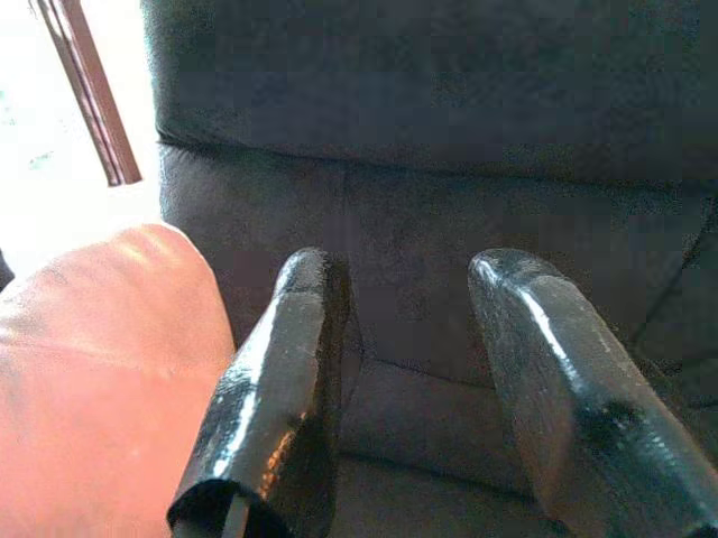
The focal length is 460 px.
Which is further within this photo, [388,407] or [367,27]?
[388,407]

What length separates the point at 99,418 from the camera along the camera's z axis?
0.733 ft

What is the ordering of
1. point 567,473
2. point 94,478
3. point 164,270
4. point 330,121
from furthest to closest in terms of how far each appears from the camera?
1. point 330,121
2. point 164,270
3. point 94,478
4. point 567,473

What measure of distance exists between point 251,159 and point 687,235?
38.5 centimetres

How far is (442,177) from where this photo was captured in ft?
1.277

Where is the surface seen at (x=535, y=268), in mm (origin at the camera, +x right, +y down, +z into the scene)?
(32, 0, 79)

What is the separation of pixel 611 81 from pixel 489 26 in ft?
0.302

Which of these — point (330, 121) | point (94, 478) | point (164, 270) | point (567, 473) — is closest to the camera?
point (567, 473)

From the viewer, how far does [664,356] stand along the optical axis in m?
0.368

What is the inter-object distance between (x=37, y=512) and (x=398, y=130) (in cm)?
32.8

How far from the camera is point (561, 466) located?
2.42 inches

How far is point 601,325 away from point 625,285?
0.350 metres

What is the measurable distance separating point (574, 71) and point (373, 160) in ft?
0.557

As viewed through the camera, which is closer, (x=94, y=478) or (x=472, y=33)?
(x=94, y=478)

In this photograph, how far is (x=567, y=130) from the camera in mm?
327

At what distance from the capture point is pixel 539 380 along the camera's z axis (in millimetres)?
66

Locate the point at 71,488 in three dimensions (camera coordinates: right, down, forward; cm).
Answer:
(-12.8, 10.0, 20.2)

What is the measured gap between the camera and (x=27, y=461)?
0.196 meters

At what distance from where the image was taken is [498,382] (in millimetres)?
87

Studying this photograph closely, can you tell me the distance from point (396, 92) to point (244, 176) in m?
0.181

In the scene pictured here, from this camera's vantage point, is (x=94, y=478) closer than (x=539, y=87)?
Yes

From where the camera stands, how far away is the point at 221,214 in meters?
0.463

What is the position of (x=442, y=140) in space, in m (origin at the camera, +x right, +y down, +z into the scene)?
(0.070, -0.101, 0.361)
